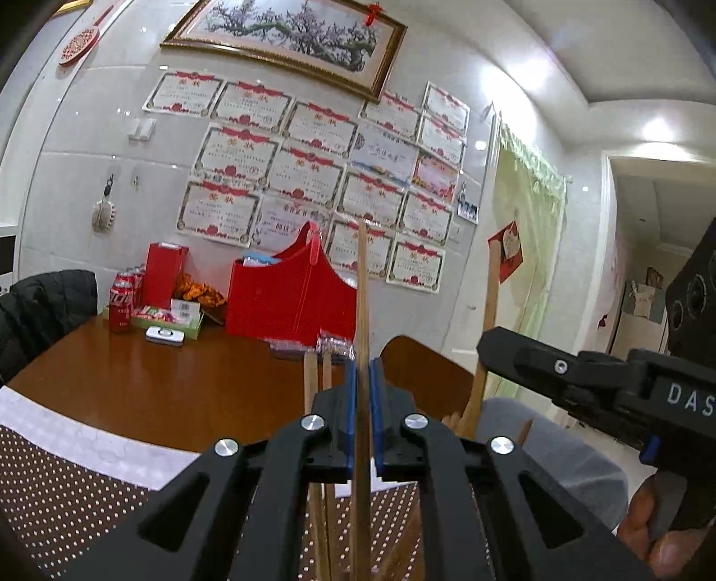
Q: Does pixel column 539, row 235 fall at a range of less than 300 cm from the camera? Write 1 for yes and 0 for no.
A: 1
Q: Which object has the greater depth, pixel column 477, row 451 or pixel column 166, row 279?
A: Pixel column 166, row 279.
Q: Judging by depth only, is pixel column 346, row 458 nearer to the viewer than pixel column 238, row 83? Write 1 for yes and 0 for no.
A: 1
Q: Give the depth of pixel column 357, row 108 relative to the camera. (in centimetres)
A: 93.2 cm.
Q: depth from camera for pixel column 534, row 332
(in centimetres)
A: 170.8 cm.
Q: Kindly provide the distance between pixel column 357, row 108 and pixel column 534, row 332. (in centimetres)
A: 181.8 cm.
